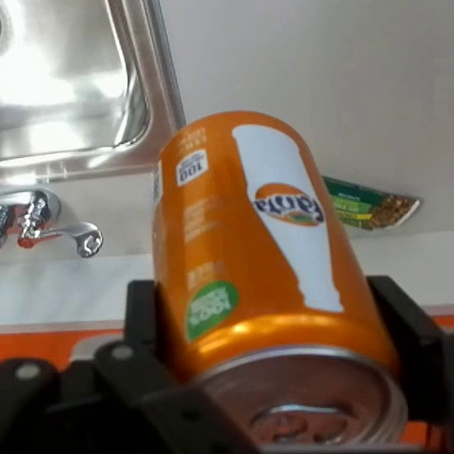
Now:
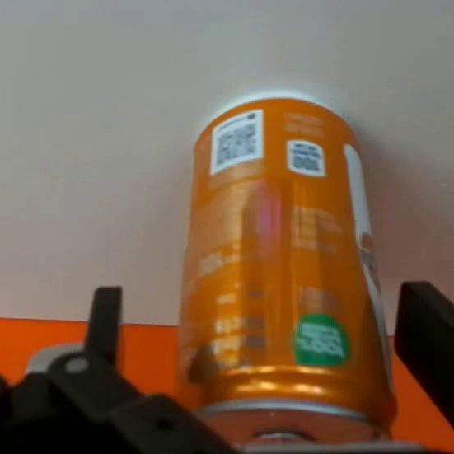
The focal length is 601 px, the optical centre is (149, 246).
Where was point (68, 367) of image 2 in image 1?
on the gripper
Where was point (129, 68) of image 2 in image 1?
out of view
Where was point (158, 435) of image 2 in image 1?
on the gripper
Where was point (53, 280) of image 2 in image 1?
out of view
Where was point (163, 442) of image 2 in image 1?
on the gripper
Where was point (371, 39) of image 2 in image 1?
out of view
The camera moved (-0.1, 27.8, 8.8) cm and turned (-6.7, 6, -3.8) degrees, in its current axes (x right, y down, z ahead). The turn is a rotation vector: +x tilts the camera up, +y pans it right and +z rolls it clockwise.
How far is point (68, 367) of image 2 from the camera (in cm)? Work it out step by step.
Same point in image 1: it moves with the camera, so can't triangulate
Depth by eye ≈ 11.6 cm
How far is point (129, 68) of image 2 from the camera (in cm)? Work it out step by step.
Same point in image 1: out of view, so can't triangulate
Depth by eye ≈ 19.1 cm
